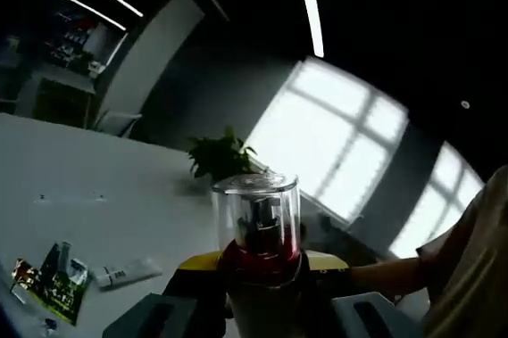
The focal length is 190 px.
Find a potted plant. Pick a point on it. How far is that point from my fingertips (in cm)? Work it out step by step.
Where the fingertips would meet: pixel (252, 245), depth ≈ 12.4 cm
Potted plant: pixel (220, 158), depth ≈ 97.6 cm
Forward = object depth − fingertip depth = 97.6 − 12.4 = 85.2 cm
Right of the fingertips ≈ -18.1 cm
Down from the fingertips ≈ -12.6 cm
Distance = √(forward² + right² + down²) = √(85.2² + (-18.1)² + (-12.6)²) = 88.0 cm
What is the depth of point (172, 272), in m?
0.419
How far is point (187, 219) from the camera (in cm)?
69.6
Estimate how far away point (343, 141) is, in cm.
214.1
